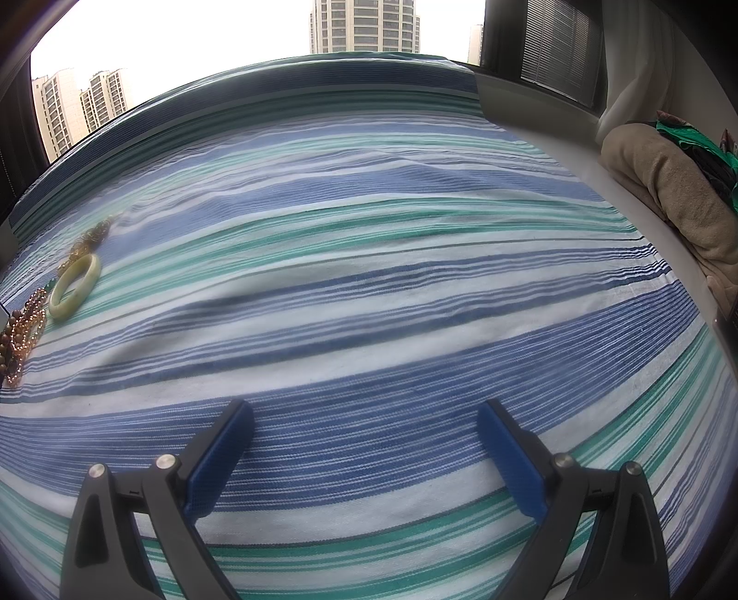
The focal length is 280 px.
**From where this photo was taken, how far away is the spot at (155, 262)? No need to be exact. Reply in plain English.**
I'd say 0.18 m.

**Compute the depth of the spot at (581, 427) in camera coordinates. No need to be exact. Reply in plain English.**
Maybe 0.11 m.

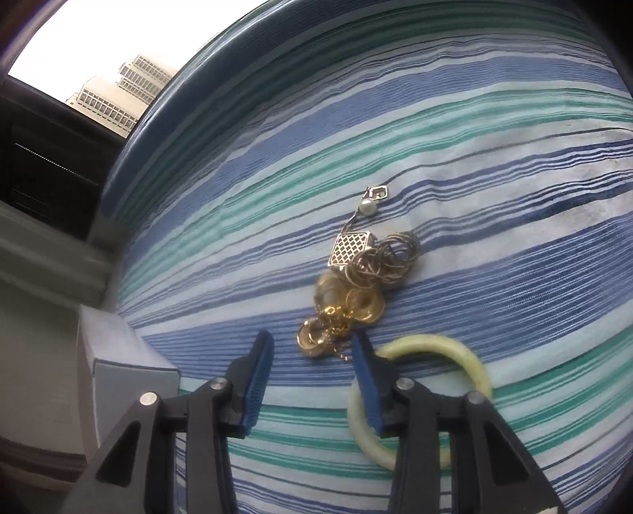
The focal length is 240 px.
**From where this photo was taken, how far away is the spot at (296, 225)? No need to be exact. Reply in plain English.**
I'd say 0.18 m.

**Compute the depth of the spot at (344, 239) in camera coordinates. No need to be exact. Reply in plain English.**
Maybe 0.14 m.

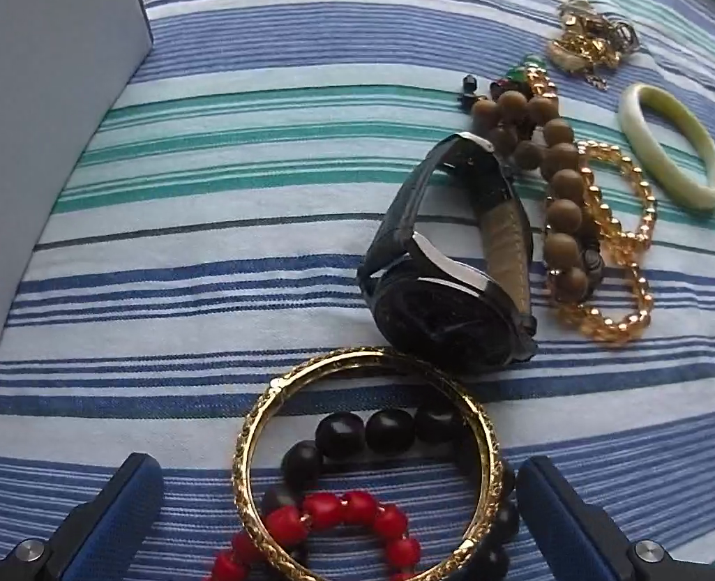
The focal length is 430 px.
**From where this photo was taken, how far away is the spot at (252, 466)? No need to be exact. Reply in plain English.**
I'd say 0.10 m.

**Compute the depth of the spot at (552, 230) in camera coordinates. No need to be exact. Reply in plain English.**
Maybe 0.12 m.

